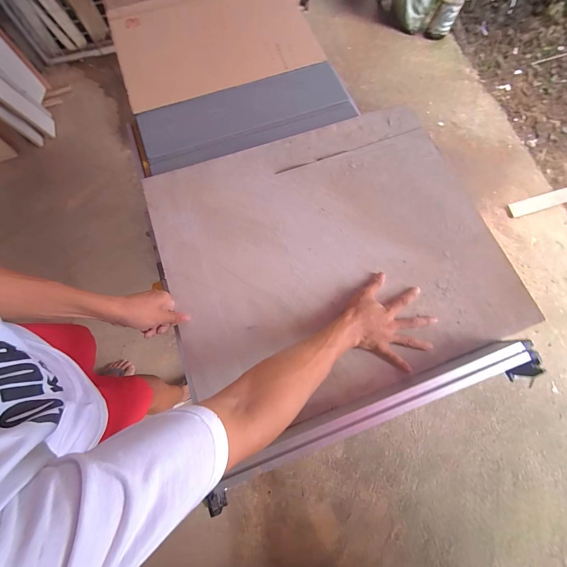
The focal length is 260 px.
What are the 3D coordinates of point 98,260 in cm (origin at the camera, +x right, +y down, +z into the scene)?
(-104.7, -13.2, 145.7)

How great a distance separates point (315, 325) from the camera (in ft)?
1.669

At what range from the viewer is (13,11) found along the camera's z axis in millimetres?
1633

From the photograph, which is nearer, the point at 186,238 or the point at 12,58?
the point at 186,238

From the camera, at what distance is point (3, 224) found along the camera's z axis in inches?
61.76

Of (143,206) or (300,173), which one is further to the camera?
(143,206)

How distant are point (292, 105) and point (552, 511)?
2114 mm

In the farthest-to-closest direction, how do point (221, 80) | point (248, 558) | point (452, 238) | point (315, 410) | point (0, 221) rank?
1. point (0, 221)
2. point (248, 558)
3. point (221, 80)
4. point (452, 238)
5. point (315, 410)

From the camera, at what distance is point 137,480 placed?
18.1 cm

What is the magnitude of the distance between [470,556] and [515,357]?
1.401 m

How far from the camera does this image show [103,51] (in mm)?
1736

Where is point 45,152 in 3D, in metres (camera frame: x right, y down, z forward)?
(-1.586, -0.868, 1.708)

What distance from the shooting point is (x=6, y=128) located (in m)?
1.565

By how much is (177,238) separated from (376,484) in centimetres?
139.3

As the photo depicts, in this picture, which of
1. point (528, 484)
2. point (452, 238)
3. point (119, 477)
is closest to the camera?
point (119, 477)

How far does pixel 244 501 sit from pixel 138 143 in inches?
57.16

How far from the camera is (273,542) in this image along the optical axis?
3.781 ft

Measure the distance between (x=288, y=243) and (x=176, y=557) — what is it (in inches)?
55.97

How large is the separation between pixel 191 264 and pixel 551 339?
2029 millimetres

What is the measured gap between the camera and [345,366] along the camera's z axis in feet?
1.631

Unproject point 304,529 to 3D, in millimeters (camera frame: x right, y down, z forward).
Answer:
(96, 1118, 1167)

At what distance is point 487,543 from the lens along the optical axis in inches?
46.44

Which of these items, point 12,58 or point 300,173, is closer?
point 300,173
